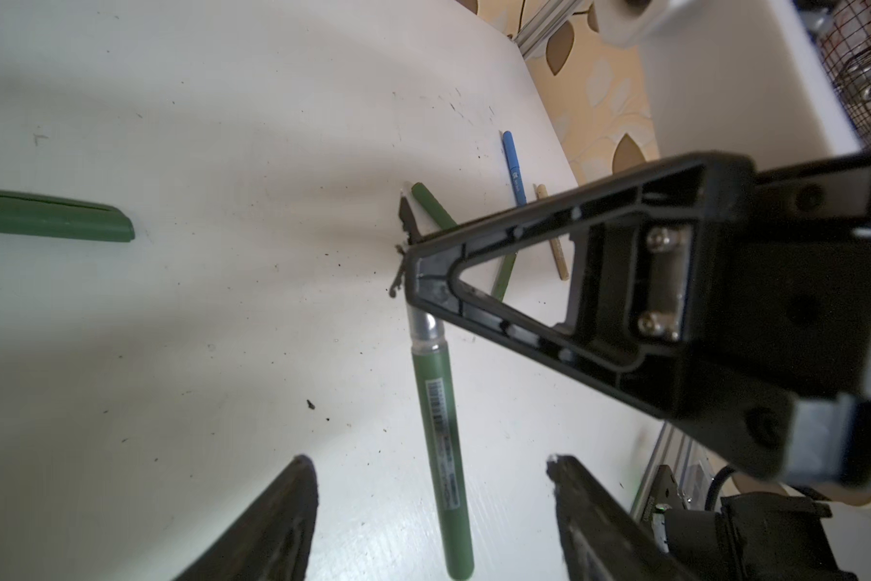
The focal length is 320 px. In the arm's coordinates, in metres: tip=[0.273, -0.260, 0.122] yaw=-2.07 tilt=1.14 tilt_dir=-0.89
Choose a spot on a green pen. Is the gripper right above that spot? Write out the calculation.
Green pen: at (426, 329)
Going straight down, the gripper lands at: (297, 485)
Gap right in the image ≈ -0.013 m, after correcting for the viewing angle (in raw pixels, the point is right of the landing spot)
Gap up in the image ≈ 0.035 m
Image right, in the arm's axes = (cos(yaw), sin(yaw)) = (cos(-2.07), sin(-2.07)) = (-0.479, -0.878)
Image up, in the arm's axes = (-sin(yaw), cos(yaw)) = (0.878, -0.479)
Move = gap right * image right + gap up * image up = -0.013 * (-0.479, -0.878) + 0.035 * (0.878, -0.479) = (0.037, -0.005) m
Goal = tip + move = (0.273, -0.260) + (0.037, -0.005) = (0.310, -0.265) m
Length of the move = sqrt(0.037^2 + (-0.005)^2) = 0.037 m
Lined up (within 0.02 m)? 0.037 >= 0.02, so no
